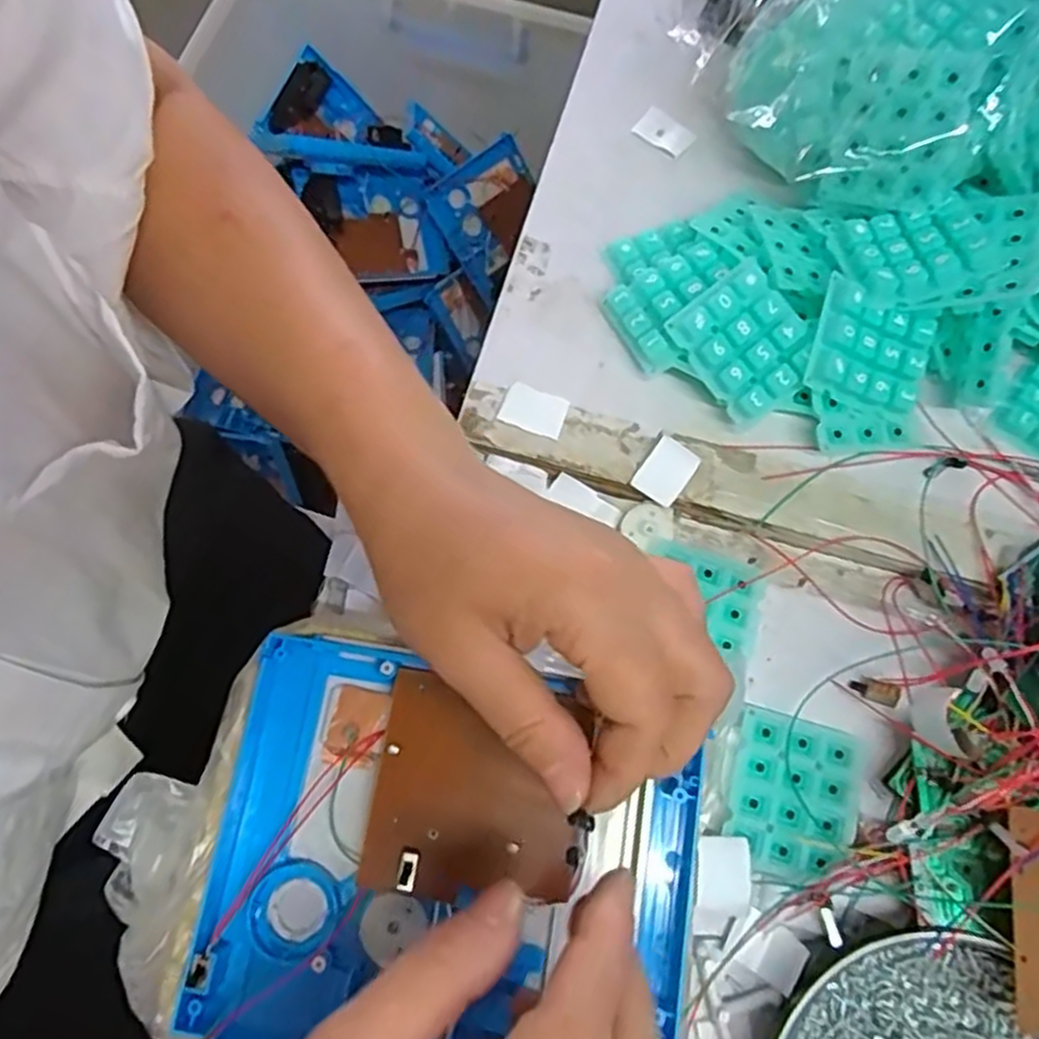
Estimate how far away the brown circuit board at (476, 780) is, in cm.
26.6
